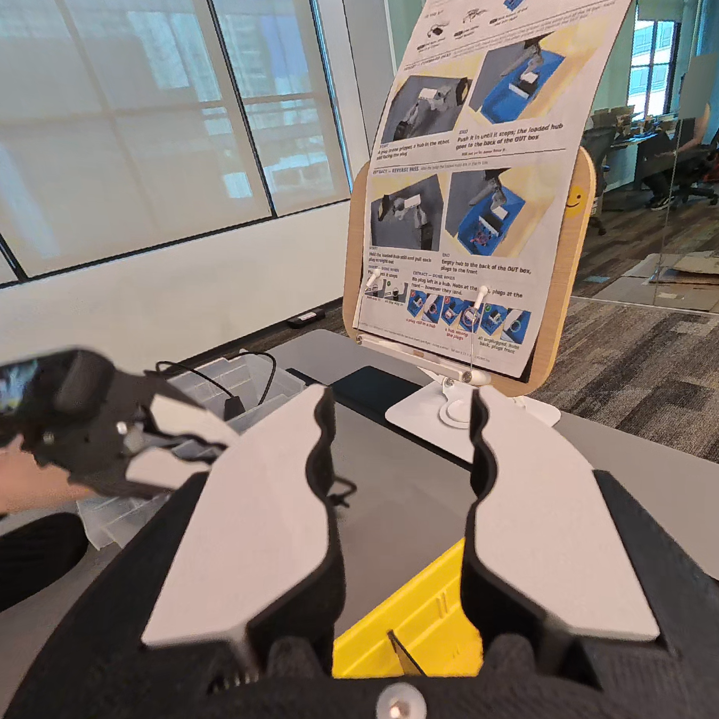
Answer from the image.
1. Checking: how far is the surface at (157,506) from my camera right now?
52.6 cm.
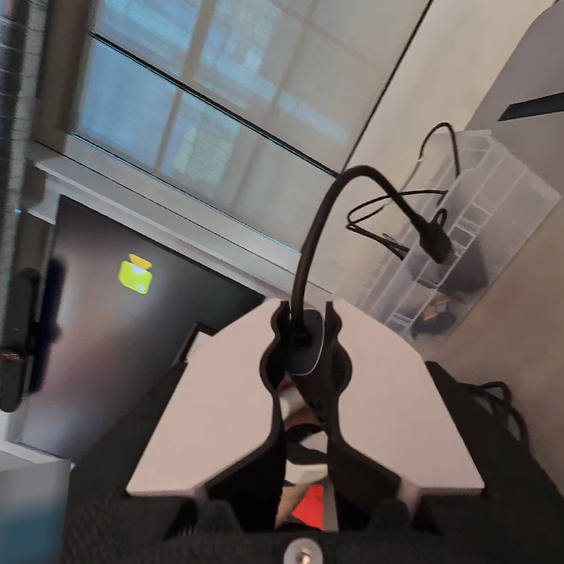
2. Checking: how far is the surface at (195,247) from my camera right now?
307.1 cm.
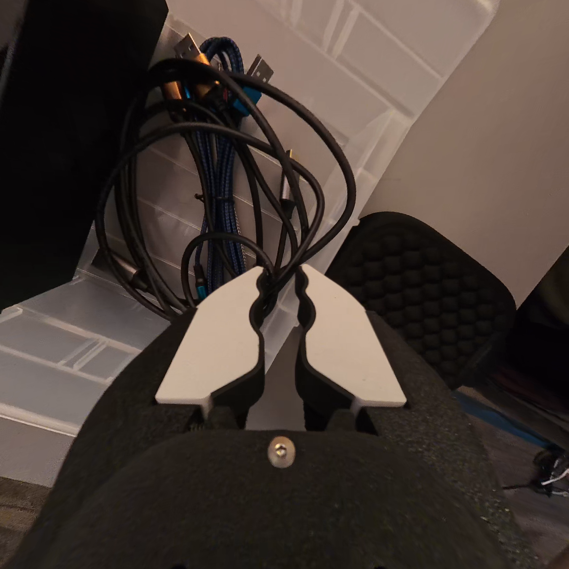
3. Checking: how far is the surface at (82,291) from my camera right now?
17.0 cm.
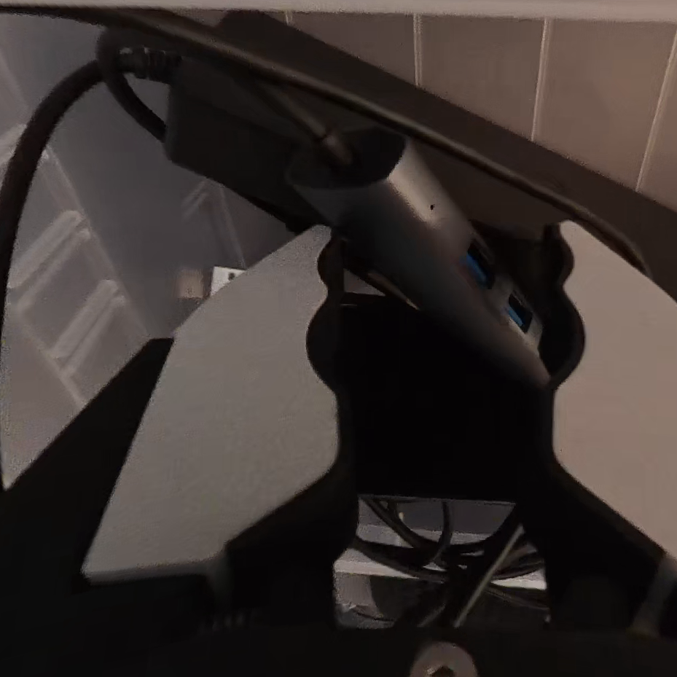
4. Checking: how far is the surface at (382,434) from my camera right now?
18.2 cm.
